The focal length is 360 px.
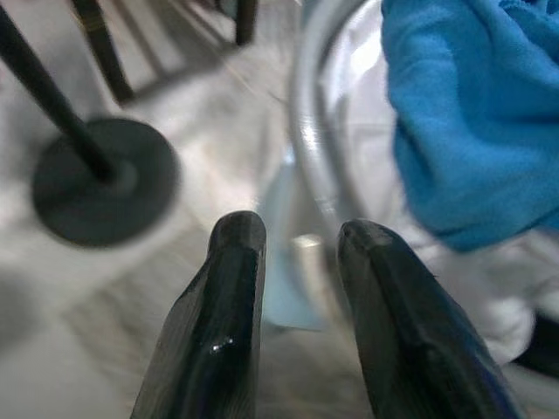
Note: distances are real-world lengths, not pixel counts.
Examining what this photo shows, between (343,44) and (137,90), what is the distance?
73.0 centimetres

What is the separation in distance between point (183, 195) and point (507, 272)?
705mm

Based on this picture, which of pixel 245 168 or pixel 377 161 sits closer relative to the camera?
pixel 377 161

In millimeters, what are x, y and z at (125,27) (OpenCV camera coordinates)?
(-387, -453, 871)

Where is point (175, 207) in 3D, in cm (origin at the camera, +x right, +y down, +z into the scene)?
(-23.1, -0.7, 76.6)

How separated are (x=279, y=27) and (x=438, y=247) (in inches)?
37.96

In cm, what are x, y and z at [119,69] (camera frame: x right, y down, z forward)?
(-33.3, -28.9, 72.1)

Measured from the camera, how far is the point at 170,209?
29.89 inches

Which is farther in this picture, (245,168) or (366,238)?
(245,168)

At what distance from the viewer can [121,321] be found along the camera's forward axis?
0.670 metres

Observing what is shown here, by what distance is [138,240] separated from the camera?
738 mm

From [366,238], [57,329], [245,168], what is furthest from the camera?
[245,168]

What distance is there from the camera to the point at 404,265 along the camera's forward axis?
71mm

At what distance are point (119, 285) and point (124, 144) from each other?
298 millimetres

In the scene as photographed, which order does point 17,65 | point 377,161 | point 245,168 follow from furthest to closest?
1. point 245,168
2. point 17,65
3. point 377,161

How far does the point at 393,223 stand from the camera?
6.08 inches

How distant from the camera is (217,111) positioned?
2.783 ft

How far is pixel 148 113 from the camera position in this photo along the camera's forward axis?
2.680ft

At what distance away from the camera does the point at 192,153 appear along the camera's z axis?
806 mm

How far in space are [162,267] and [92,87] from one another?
45.7 cm

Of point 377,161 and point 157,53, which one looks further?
point 157,53

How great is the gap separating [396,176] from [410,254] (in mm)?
86

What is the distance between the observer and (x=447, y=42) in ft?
0.534
